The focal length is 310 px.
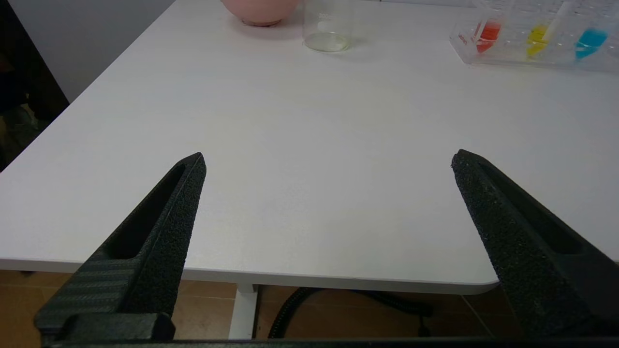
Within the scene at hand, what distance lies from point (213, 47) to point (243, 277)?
14.13 inches

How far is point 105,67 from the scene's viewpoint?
2.617 ft

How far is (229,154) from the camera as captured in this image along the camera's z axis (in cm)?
30.1

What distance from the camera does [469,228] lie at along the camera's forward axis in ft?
0.822

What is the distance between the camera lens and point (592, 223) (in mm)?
260

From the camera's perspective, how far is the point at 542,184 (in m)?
0.289

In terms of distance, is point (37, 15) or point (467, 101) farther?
point (37, 15)

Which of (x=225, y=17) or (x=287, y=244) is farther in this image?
(x=225, y=17)

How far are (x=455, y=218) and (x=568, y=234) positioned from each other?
0.633 feet

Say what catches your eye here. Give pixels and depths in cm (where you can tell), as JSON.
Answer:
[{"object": "beaker", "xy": [327, 30]}, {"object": "black cable", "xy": [292, 307]}, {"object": "rack", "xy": [532, 46], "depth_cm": 44.7}, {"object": "pink bowl", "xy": [258, 10]}]

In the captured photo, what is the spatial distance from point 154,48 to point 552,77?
56.4 centimetres

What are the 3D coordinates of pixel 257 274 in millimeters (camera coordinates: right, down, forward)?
(-34, 72, 218)

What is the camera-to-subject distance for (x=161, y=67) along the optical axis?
40.7 cm

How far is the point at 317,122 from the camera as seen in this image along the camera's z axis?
340mm

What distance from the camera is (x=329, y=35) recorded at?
1.531 ft

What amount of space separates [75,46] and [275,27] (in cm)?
57.8

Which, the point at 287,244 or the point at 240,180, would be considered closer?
the point at 287,244

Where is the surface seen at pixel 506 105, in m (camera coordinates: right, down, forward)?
(0.245, -0.081, 0.379)
